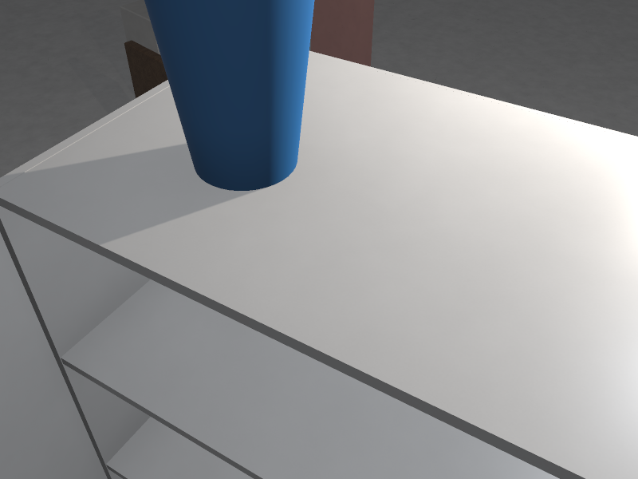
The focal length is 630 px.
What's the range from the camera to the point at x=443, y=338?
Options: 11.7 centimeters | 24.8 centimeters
24.8 centimeters
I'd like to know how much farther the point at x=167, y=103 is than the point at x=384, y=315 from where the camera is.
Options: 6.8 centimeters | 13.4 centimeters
13.4 centimeters
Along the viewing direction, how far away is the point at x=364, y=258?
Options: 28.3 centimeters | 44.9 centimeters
28.3 centimeters
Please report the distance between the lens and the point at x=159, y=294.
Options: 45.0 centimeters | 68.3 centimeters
45.0 centimeters
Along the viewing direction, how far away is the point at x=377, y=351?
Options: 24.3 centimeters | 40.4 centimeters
24.3 centimeters
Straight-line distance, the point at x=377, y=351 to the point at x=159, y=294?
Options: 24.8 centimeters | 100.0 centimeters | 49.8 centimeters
24.8 centimeters
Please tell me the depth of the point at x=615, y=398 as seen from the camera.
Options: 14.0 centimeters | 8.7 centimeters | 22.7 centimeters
22.7 centimeters
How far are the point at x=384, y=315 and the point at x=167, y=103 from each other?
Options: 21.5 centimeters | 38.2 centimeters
21.5 centimeters
